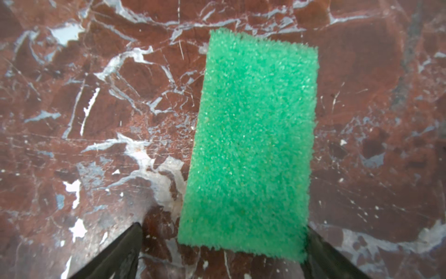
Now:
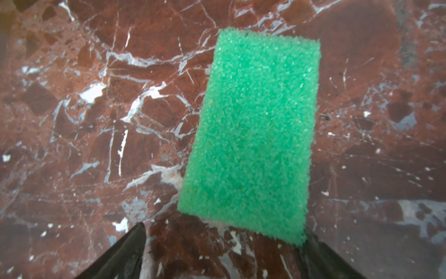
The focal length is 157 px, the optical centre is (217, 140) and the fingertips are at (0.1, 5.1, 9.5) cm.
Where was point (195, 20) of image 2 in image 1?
out of view
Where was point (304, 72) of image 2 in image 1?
[303, 84]
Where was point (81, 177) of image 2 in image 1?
[36, 125]
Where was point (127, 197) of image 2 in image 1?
[85, 159]
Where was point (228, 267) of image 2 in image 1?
[172, 251]
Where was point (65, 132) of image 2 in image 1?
[26, 70]
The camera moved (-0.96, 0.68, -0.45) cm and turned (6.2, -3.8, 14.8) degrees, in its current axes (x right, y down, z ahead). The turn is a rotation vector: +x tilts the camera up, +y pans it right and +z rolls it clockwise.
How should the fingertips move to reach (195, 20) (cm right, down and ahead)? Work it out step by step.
Same point in image 1: out of view, so can't triangulate
Depth ≈ 13.8 cm
Right of the camera ≈ -2.0 cm
Down from the camera ≈ -9.9 cm
Offset = (right, down, depth) - fingertips = (-2.0, -9.9, 13.8) - (0.1, 5.1, 9.5) = (-2.1, -15.0, 4.3) cm
Is that point where the fingertips would close? no
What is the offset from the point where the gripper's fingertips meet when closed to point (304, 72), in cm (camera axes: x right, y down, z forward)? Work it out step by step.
Same point in image 1: (303, 84)
Lens distortion: small, but non-square pixels can throw off triangulation
Depth ≈ 10.0 cm
Right of the camera ≈ 5.5 cm
Down from the camera ≈ -4.0 cm
Offset = (right, down, depth) - fingertips = (5.5, -4.0, 10.0) - (0.1, 5.1, 9.5) = (5.4, -9.1, 0.5) cm
Is that point where the fingertips would close? no
